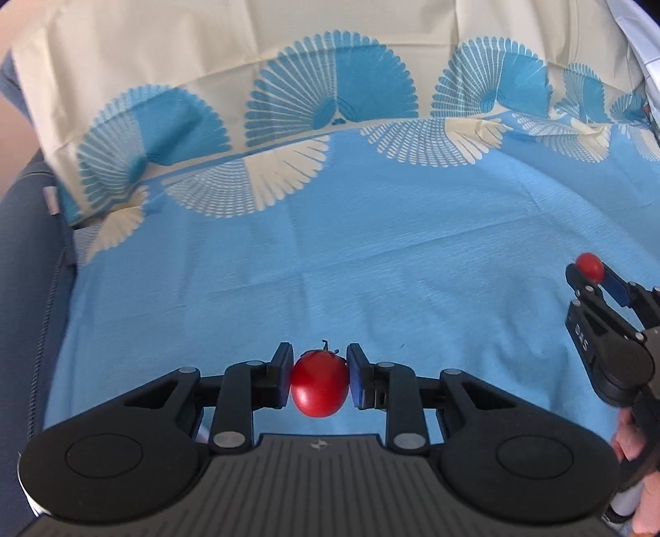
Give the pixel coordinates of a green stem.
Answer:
(326,348)

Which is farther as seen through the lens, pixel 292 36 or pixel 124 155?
pixel 124 155

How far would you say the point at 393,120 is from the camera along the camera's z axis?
0.439 meters

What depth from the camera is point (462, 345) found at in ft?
0.842

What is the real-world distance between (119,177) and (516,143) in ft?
2.070

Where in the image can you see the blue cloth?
(330, 256)

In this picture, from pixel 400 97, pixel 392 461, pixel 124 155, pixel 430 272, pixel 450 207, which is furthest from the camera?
pixel 400 97

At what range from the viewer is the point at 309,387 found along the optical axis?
0.425 ft

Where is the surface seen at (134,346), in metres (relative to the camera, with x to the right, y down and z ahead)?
(-0.215, 0.080, 0.299)

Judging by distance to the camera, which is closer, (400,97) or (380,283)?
(380,283)

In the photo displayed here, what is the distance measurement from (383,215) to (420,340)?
0.155 m

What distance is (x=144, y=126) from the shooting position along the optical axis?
35.4 centimetres

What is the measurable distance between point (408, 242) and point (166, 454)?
0.313 m

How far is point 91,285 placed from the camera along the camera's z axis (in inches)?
13.86

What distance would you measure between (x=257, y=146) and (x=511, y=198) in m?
0.369

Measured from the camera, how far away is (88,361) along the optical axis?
0.288m

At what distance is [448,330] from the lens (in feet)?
0.880

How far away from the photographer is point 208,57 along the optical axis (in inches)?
12.51

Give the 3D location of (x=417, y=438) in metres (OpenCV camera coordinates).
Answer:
(0.022, 0.037, 0.061)
